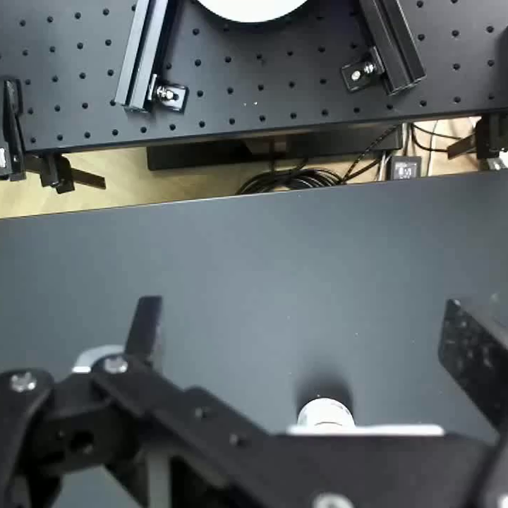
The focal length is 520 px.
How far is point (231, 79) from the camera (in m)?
0.508
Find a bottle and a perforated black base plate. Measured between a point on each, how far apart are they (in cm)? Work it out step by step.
Bottle: pixel (326, 411), depth ≈ 49.1 cm
Perforated black base plate: pixel (236, 92), depth ≈ 50.8 cm
Gap across the image ≈ 32.0 cm
Depth gap = 50.8 − 49.1 = 1.7 cm
Total distance = √(gap across the image² + depth gap²) = √(32.0² + 1.7²) = 32.0 cm
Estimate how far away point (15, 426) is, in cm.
9.3
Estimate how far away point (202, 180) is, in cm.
125.5
